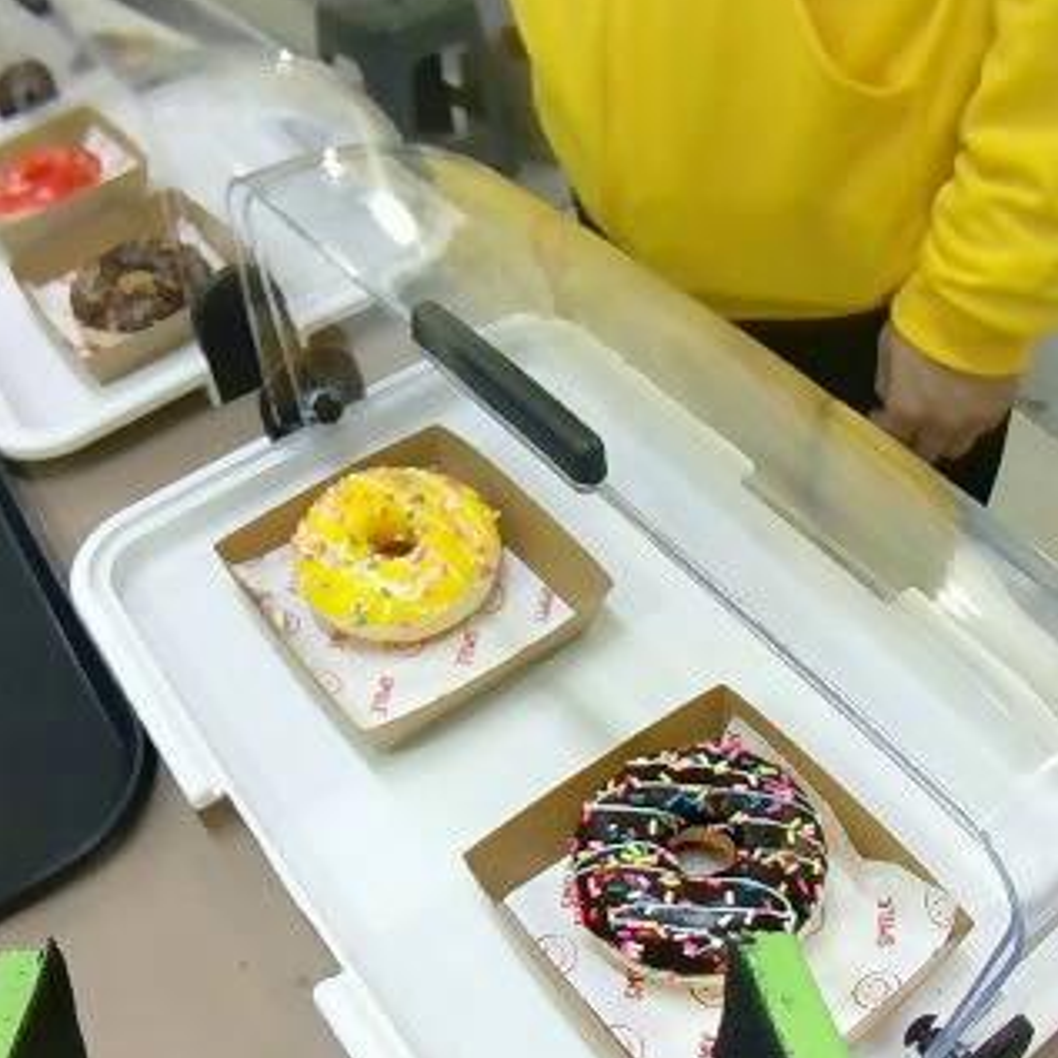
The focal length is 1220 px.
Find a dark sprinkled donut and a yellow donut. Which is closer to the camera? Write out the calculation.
Dark sprinkled donut: pixel (715, 796), depth ≈ 45.8 cm
Yellow donut: pixel (395, 545), depth ≈ 57.5 cm
Comparison: 45.8 < 57.5
Answer: dark sprinkled donut
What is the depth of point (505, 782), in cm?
50.7
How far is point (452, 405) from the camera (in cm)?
66.3
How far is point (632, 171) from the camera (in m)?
0.637
